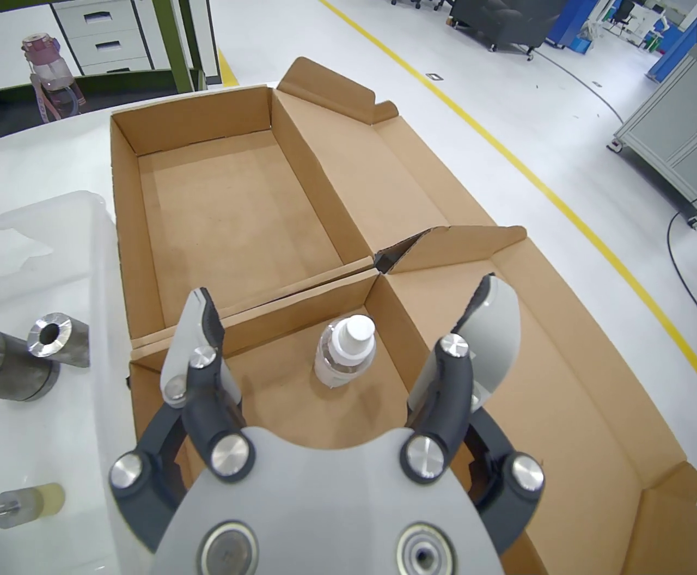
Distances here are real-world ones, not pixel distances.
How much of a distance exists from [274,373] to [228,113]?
0.369 meters

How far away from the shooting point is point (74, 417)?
217 mm

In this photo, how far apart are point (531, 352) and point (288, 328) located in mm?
263

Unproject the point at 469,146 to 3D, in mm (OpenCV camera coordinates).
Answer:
(803, -814, 1584)

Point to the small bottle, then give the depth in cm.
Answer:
(345, 354), 15.5 cm

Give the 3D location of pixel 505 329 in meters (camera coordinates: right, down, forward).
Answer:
(0.056, 0.018, 0.086)

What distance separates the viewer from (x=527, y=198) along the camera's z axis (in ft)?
4.664

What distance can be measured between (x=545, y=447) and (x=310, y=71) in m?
0.529

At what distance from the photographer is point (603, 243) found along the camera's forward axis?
136.4 centimetres

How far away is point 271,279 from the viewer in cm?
29.8

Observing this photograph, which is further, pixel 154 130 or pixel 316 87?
pixel 316 87

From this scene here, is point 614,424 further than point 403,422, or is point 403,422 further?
point 614,424

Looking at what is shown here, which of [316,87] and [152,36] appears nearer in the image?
[316,87]

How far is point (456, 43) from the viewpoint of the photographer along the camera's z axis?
2.552 m

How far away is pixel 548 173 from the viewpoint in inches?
62.72

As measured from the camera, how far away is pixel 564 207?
1.448m

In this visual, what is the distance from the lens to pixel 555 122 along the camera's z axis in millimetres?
2019

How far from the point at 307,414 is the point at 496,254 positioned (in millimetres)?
315
